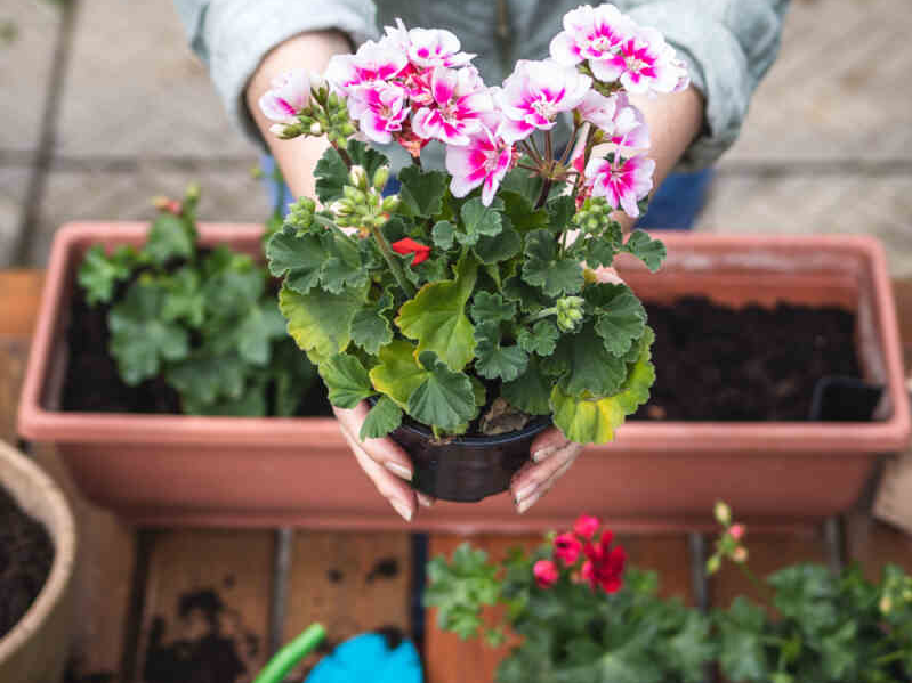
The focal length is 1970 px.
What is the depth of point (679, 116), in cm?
129.8
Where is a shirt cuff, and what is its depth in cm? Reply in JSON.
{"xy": [274, 21], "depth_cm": 127.8}
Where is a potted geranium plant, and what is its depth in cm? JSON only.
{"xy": [475, 243], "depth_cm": 107.3}
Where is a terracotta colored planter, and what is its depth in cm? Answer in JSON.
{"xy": [599, 482], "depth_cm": 141.3}
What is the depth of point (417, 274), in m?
1.10
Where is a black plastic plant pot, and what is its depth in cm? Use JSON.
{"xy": [466, 461], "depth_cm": 115.3}
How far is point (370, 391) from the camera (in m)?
1.13
